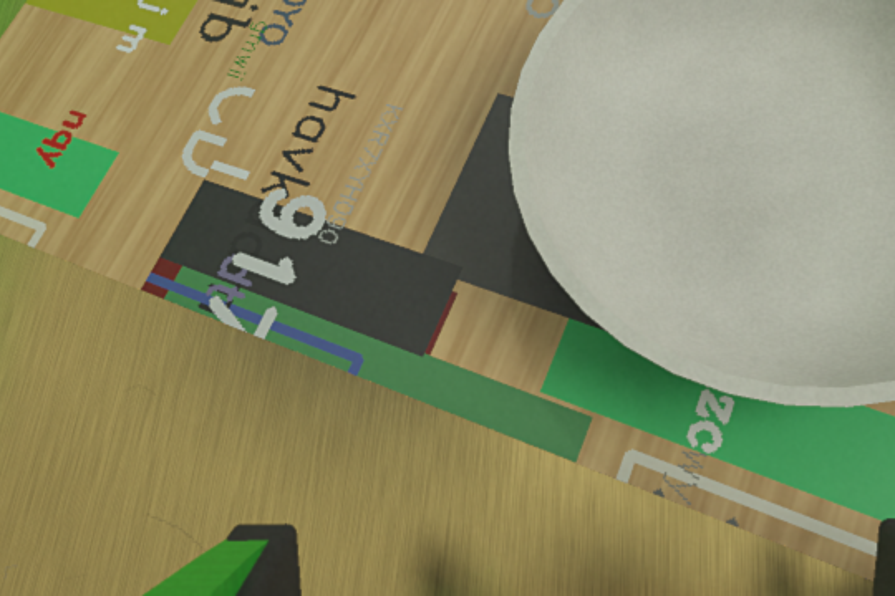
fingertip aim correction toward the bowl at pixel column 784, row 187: Right by 5 cm / up by 5 cm.
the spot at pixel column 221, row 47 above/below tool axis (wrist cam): Up by 8 cm.
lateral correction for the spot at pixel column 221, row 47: Left by 8 cm.
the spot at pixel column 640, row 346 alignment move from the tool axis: Right by 1 cm / up by 2 cm.
